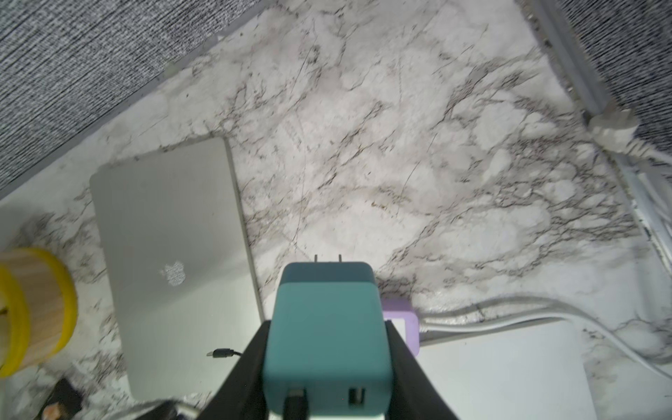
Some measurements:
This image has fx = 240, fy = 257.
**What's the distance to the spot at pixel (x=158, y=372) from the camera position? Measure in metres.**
0.313 metres.

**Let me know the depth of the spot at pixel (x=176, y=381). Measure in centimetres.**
31.2 centimetres.

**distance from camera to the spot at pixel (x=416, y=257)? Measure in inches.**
11.2 inches.

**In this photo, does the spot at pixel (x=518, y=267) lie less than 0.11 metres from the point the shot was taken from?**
No.

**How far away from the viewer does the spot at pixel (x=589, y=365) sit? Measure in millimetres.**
249 millimetres.

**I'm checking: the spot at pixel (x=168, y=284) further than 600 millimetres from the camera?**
No.

